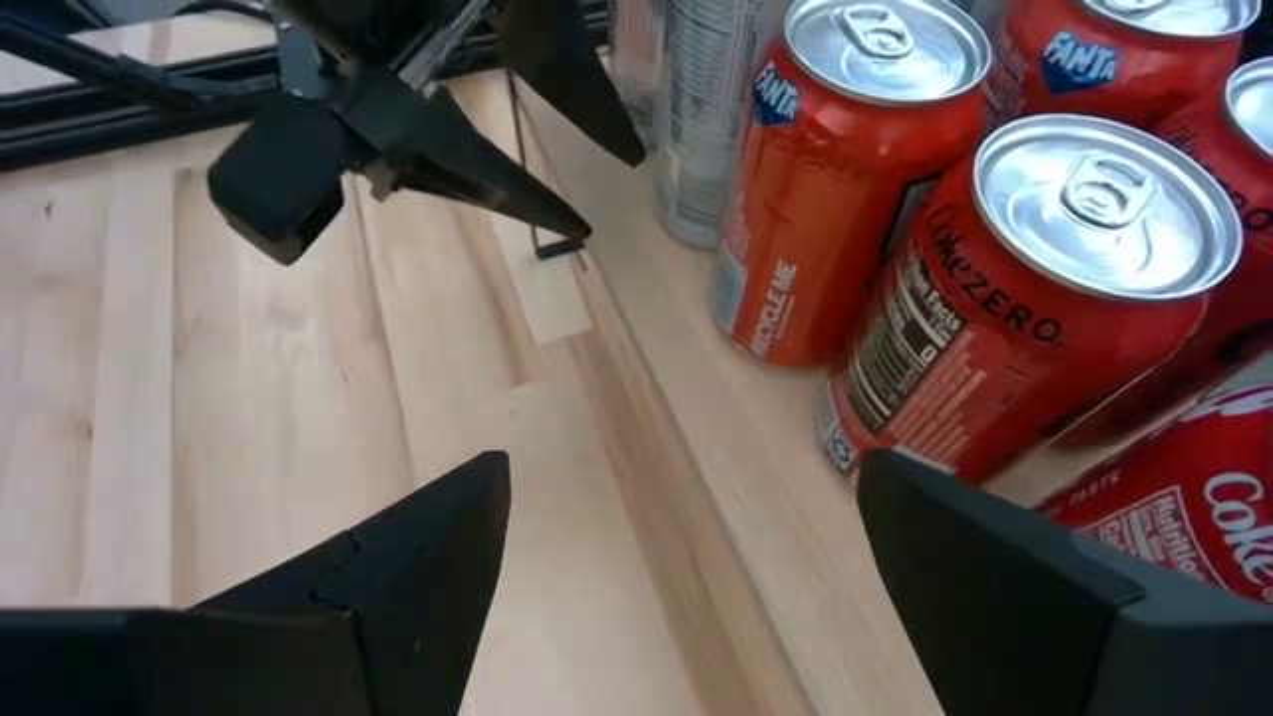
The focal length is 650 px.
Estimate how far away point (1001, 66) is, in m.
0.204
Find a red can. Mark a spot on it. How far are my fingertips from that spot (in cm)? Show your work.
Where the fingertips would meet: pixel (697, 472), depth ≈ 10.9 cm
Red can: pixel (1071, 247), depth ≈ 13.4 cm
Ahead = object depth − fingertip depth = 13.4 − 10.9 = 2.5 cm
Right of the fingertips ≈ 8.0 cm
Down from the fingertips ≈ -4.2 cm
Distance = √(ahead² + right² + down²) = √(2.5² + 8.0² + (-4.2)²) = 9.4 cm
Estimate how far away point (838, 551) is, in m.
0.222
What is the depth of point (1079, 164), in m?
0.146
